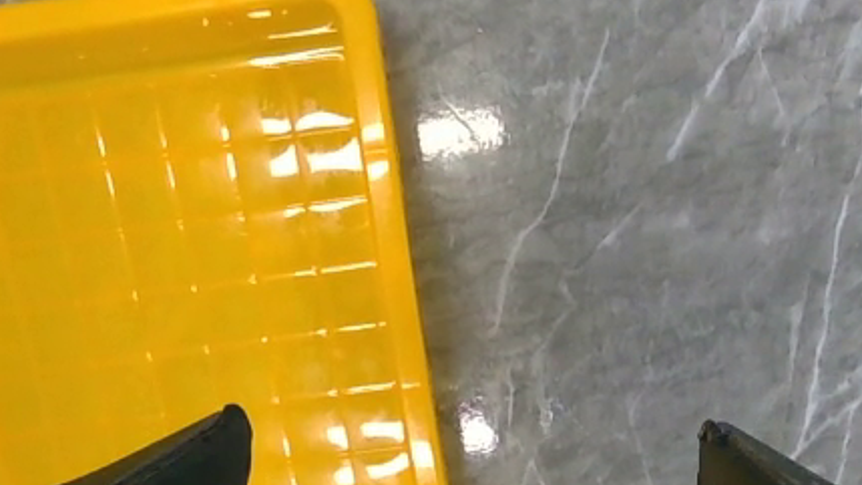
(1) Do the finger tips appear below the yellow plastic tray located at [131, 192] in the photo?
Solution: yes
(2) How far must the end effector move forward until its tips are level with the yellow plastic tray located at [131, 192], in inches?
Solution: 6.8
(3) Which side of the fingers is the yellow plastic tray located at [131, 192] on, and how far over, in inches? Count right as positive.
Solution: -5.9
